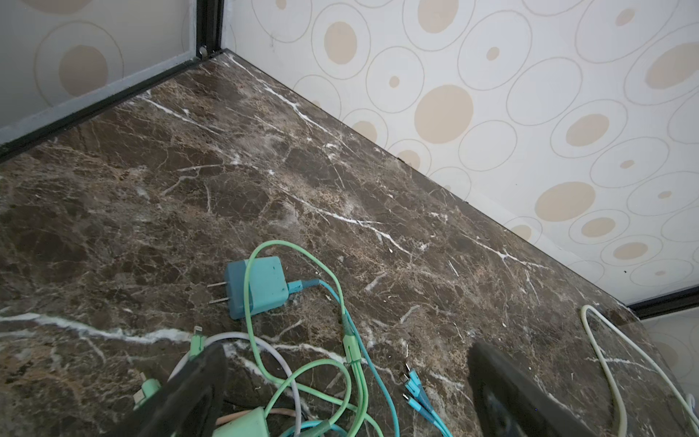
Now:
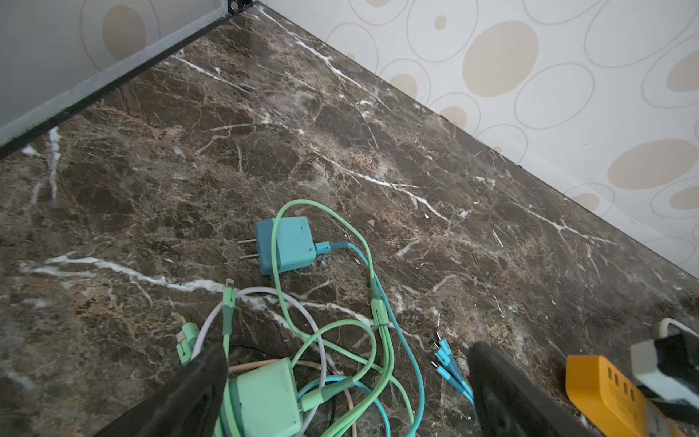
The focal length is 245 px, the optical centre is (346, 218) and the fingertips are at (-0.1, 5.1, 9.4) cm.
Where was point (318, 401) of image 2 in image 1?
out of view
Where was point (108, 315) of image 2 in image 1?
[49, 380]
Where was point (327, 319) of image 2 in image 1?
[300, 361]
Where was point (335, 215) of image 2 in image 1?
[306, 253]
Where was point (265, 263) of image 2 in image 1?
[237, 306]
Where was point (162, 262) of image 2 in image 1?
[120, 312]
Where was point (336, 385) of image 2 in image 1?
[312, 431]
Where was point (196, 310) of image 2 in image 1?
[157, 364]
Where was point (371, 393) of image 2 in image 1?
[347, 435]
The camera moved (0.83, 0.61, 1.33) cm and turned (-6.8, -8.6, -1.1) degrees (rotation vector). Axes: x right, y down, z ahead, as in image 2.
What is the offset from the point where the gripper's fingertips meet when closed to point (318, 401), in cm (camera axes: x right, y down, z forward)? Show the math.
Match in image 1: out of view, so can't triangulate
Depth by eye ≈ 16.2 cm
Right of the camera ≈ -1.8 cm
Down from the camera ≈ 11.3 cm
Offset = (right, down, depth) - fingertips = (-1.8, 11.3, 16.2) - (-0.1, 5.1, 9.4) = (-1.7, 6.2, 6.8) cm
Would closing now pinch that exact spot? no
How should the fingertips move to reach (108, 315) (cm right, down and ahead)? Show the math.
Match in image 1: (49, 380)
Lens distortion: small
Corrected for the turn = (49, 380) rotated by (6.8, 8.6, 1.1) degrees = (138, 318)
Disparity in x = 138 - 108 = 30 px
Pixels from centre = 138 - 346 = -208 px
Depth = (focal length * move right - pixels from centre * move ahead) / disparity = (245 * 0.83 - (-208) * 1.33) / 30 = (203.35 - (-276.64)) / 30 = 479.99 / 30 = 16.0 cm
Right of the camera ≈ -15.6 cm
Down from the camera ≈ 5.9 cm
Offset = (right, down, depth) - fingertips = (-15.6, 5.9, 16.0) - (-0.1, 5.1, 9.4) = (-15.5, 0.8, 6.6) cm
Would closing now pinch that exact spot? no
